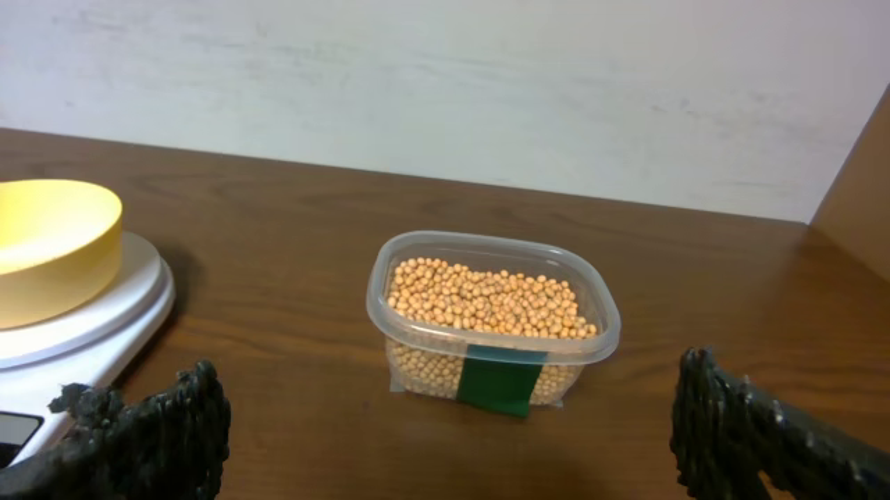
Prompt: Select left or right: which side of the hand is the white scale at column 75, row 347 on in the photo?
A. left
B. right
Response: A

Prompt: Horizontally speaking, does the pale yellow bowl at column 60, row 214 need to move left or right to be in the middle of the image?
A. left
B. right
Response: B

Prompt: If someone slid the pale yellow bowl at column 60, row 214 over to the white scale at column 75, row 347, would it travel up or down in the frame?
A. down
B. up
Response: A

